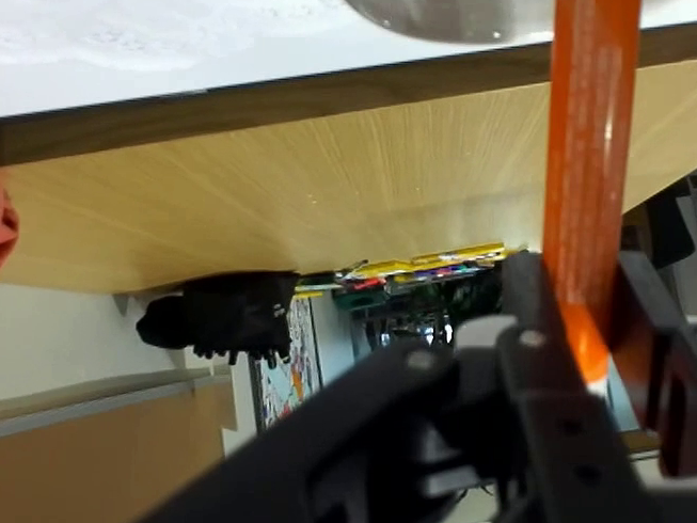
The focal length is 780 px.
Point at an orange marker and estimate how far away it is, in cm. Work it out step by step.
Position in the image: (598, 10)
Endpoints: (547, 149), (628, 154)
Size in pixels = √((628 - 547)² + (154 - 149)²) = 81 px
Actual size ≈ 1.5 cm
Distance = focal length · actual size / size in pixels = 780 · 1.5 / 81 = 14.4 cm
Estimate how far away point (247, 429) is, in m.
2.092
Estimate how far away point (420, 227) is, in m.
1.164
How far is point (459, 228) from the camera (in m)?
1.243
